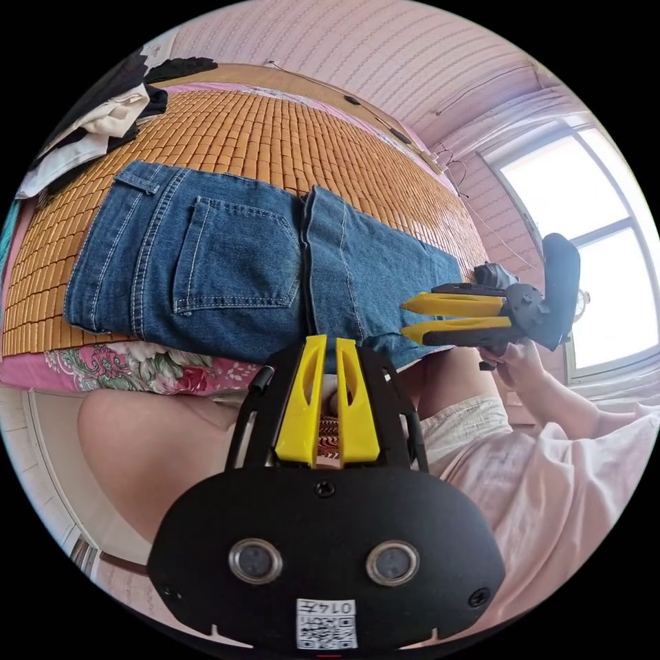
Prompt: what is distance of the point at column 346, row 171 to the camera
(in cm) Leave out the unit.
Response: 48.5

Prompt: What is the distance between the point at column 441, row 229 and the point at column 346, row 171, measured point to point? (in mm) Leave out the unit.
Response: 525

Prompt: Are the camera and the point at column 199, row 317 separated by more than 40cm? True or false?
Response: false

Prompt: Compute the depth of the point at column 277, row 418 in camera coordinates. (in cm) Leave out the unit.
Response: 7.1

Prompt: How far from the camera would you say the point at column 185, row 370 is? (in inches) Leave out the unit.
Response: 9.1

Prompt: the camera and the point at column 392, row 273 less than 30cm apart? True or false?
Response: false

